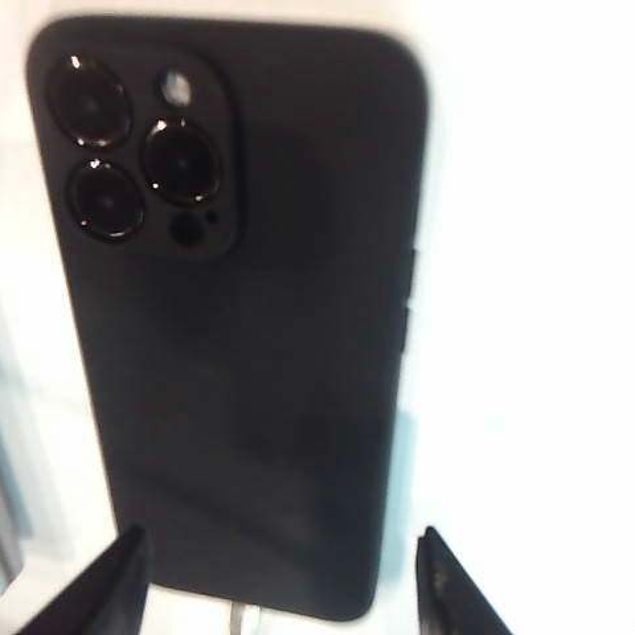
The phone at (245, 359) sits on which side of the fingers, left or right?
left
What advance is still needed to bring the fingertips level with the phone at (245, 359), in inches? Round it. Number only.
2
